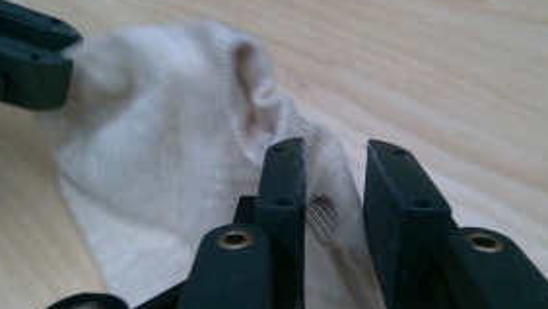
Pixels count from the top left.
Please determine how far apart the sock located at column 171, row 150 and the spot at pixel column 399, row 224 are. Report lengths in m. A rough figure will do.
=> 0.12
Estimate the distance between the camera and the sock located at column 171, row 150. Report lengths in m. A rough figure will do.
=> 0.18
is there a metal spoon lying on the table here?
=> no, there's no spoon in view.
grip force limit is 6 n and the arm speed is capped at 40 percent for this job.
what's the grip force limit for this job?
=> 6 n
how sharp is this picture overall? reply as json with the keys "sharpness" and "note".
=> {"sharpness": "soft", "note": "parts of the image look blurry"}
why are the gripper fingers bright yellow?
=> they aren't yellow, the gripper fingers are a dark, nearly black colour.
